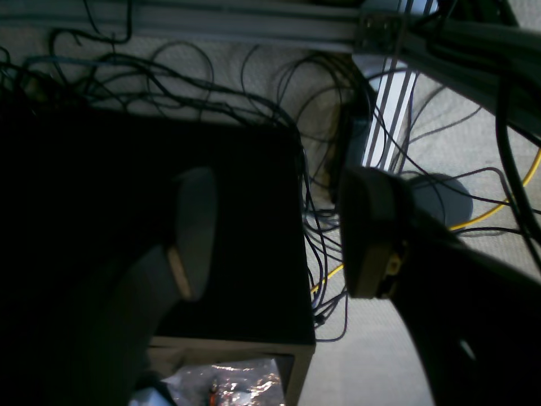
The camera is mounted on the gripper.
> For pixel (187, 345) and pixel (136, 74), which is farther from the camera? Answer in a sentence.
Of pixel (187, 345) and pixel (136, 74), the more distant from the viewpoint is pixel (136, 74).
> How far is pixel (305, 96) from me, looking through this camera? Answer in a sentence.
Pixel (305, 96) has a depth from the camera of 63.4 centimeters.
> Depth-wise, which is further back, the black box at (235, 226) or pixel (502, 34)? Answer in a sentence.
Of the pair the black box at (235, 226) and pixel (502, 34), the one farther out is the black box at (235, 226).
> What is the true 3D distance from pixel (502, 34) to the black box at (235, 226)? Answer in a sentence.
Pixel (502, 34) and the black box at (235, 226) are 31.3 centimeters apart.
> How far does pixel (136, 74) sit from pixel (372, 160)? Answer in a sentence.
Pixel (372, 160) and pixel (136, 74) sit about 50.9 centimeters from each other.
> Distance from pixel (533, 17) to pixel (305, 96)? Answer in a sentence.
In the real scene, pixel (305, 96) and pixel (533, 17) are separated by 51.7 centimeters, point to point.
